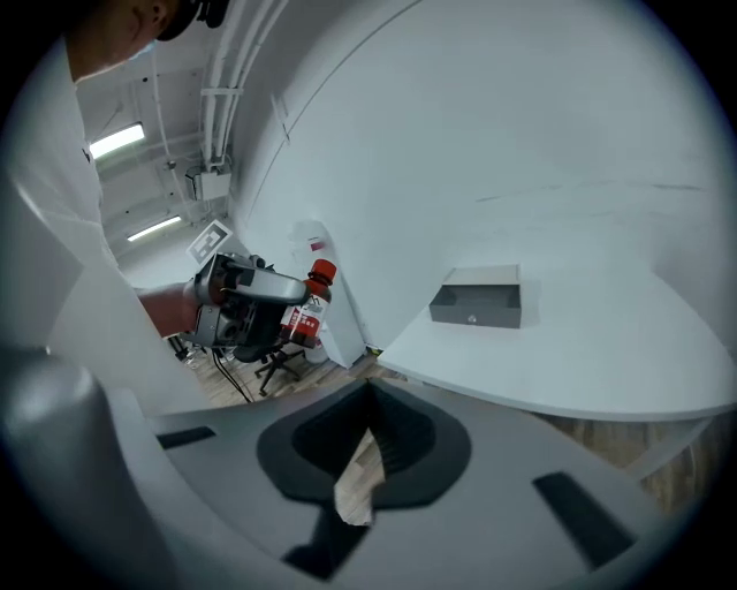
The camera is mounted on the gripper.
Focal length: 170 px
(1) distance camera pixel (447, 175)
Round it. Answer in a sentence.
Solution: The estimated depth of pixel (447, 175) from the camera is 0.56m.
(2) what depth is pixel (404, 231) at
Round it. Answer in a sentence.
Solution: The distance between the lens and pixel (404, 231) is 0.80m.
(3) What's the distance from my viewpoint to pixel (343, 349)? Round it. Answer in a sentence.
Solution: From the lens, pixel (343, 349) is about 1.33m away.
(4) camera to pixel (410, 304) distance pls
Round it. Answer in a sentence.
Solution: The range from the camera to pixel (410, 304) is 0.97m.
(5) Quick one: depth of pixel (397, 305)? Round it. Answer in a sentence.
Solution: Pixel (397, 305) has a depth from the camera of 1.04m.
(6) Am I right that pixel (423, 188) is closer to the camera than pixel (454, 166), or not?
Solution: No
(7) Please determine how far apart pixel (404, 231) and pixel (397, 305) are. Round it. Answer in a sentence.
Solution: From pixel (404, 231) to pixel (397, 305) it is 0.45m.
